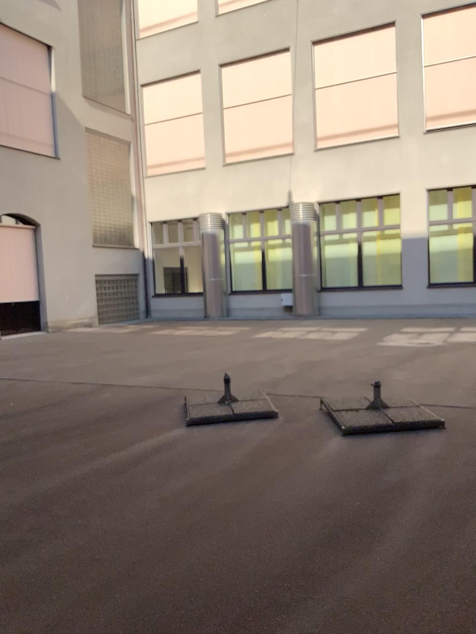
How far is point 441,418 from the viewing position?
4641mm

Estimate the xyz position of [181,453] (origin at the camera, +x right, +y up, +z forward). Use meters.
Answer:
(-0.46, -1.10, 4.27)

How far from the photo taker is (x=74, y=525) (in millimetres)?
3125

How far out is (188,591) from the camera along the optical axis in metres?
2.42

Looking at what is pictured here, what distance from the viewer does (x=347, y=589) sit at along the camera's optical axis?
237cm

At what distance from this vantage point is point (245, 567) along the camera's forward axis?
259cm

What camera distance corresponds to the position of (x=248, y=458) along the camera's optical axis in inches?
160

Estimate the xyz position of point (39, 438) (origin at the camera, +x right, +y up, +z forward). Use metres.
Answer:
(-1.80, -1.12, 4.86)

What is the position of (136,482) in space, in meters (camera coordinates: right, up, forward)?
(-0.71, -1.16, 3.71)

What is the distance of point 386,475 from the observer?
3.59m

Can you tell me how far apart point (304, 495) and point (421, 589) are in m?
1.08

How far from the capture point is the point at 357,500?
325 cm

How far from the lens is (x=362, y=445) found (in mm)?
4172

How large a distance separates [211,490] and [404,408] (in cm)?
220

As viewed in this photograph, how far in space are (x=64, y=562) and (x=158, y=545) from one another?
478mm
